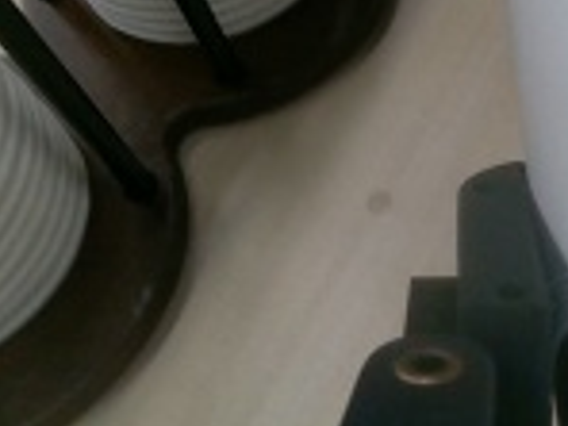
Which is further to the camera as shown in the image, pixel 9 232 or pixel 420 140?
pixel 420 140

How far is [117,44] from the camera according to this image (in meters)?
0.242

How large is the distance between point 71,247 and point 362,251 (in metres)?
0.068

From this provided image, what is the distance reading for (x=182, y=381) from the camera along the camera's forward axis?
207 millimetres

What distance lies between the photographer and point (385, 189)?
8.46 inches

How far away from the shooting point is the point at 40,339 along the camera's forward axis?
20.9 cm

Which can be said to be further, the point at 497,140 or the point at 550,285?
the point at 497,140

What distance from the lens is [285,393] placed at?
19.9cm

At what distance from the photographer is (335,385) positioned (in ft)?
0.646

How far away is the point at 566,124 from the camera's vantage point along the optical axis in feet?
0.287

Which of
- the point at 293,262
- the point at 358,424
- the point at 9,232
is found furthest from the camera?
the point at 293,262

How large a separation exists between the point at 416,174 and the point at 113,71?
0.286 feet

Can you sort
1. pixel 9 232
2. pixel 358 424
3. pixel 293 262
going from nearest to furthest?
pixel 358 424 < pixel 9 232 < pixel 293 262

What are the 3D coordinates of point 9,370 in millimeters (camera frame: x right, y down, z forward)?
(-60, 35, 207)

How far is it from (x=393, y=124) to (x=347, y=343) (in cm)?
6.0

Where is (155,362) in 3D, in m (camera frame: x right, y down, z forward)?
(-0.029, 0.035, 0.211)

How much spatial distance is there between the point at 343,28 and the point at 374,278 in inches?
2.75

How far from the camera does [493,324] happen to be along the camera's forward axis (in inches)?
2.96

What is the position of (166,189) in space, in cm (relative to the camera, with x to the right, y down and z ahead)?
(-2.8, -0.6, 21.9)

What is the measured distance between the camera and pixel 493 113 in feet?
0.710

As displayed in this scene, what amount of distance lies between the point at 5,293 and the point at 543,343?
151mm

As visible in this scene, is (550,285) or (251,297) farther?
(251,297)

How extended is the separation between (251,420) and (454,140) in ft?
0.281
